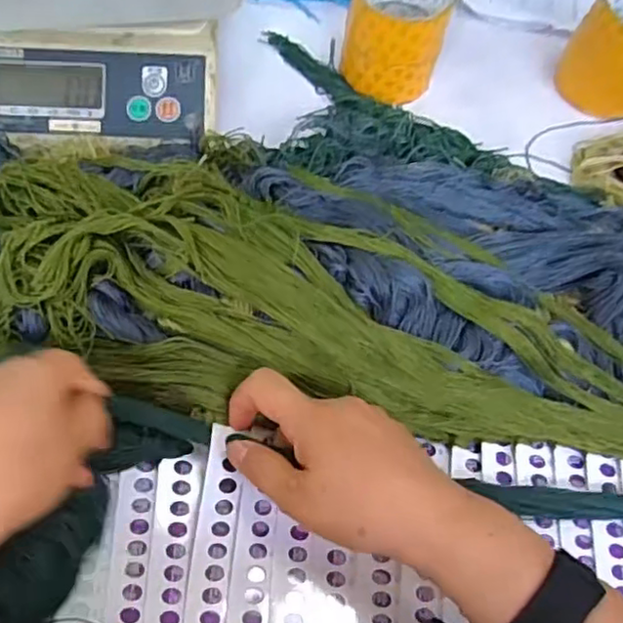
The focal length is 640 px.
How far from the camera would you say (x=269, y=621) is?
36.0 cm

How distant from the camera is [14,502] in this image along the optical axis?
28.5 cm

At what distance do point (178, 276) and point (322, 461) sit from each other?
0.152m

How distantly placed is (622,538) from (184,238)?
336 millimetres

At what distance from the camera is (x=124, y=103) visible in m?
0.511

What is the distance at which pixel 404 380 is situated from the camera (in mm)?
413

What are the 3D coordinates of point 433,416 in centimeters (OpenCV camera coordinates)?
(7.7, 7.0, 42.0)

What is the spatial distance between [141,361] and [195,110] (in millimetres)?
224

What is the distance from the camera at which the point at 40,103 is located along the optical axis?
50.3 cm

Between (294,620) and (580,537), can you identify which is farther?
(580,537)

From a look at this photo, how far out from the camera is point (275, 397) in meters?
0.357

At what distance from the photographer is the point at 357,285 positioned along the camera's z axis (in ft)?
1.351

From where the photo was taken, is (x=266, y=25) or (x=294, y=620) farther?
(x=266, y=25)

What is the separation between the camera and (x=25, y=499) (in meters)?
0.290

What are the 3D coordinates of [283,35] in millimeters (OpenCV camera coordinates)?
(-30, -245, 628)

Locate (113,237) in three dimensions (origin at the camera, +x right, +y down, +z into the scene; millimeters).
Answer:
(-126, -44, 403)

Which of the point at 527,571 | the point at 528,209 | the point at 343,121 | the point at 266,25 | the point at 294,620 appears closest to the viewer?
the point at 527,571

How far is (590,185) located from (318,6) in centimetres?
29.8

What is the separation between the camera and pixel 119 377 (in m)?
0.379

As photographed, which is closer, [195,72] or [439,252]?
[439,252]

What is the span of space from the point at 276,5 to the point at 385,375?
16.14 inches

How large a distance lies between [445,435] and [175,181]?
24.6 cm

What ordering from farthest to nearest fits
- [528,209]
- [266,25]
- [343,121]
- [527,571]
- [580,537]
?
1. [266,25]
2. [343,121]
3. [528,209]
4. [580,537]
5. [527,571]
